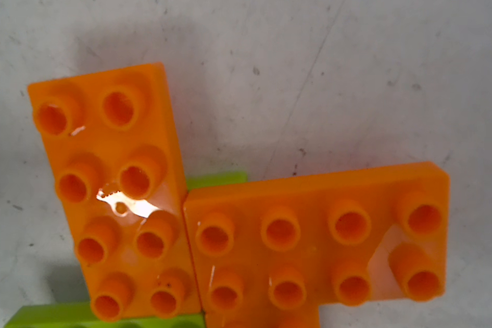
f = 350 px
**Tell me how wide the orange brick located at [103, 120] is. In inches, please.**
1.2 inches

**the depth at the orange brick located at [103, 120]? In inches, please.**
3.2 inches

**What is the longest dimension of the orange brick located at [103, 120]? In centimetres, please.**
6.2 centimetres

